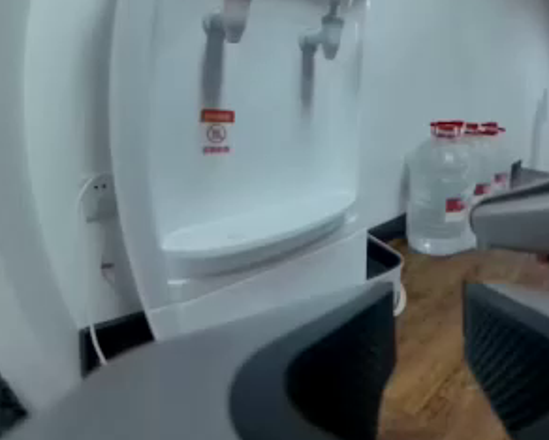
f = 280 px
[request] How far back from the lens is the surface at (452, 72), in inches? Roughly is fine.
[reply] 37 inches
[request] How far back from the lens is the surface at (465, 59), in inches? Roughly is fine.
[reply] 38 inches
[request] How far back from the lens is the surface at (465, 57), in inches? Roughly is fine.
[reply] 38 inches
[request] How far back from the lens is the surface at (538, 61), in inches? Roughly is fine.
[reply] 55 inches
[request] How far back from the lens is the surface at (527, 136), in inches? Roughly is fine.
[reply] 63 inches
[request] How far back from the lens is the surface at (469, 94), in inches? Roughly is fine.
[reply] 42 inches
